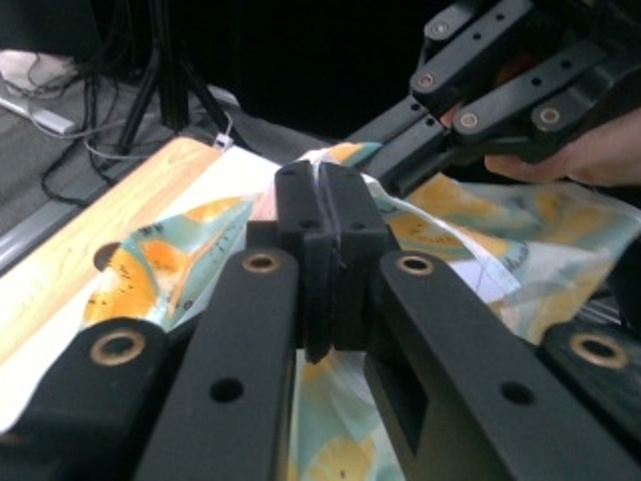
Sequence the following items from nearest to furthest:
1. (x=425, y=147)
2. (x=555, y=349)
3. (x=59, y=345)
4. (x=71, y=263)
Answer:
1. (x=555, y=349)
2. (x=425, y=147)
3. (x=59, y=345)
4. (x=71, y=263)

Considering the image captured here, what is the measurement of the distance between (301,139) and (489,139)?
1.560 m

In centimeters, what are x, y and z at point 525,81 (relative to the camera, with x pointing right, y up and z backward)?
(7.2, 5.6, -16.0)

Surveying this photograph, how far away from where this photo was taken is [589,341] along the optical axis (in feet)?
0.221

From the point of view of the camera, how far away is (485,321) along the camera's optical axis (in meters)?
0.068

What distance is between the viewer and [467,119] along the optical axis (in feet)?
0.533

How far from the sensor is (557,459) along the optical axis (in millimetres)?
46

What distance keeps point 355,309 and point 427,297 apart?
0.021 m

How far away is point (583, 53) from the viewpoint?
0.157 m

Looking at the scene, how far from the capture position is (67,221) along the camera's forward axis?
4.123ft

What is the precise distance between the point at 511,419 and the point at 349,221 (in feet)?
0.163

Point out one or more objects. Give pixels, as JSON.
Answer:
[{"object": "bag", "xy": [179, 257]}]

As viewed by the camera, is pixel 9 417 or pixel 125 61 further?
pixel 125 61

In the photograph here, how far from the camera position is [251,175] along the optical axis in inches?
24.48

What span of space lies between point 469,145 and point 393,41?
3.700 feet

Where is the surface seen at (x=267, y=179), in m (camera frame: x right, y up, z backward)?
(-0.078, 0.088, -0.623)

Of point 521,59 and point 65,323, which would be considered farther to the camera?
point 65,323

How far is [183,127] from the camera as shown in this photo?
1628 mm
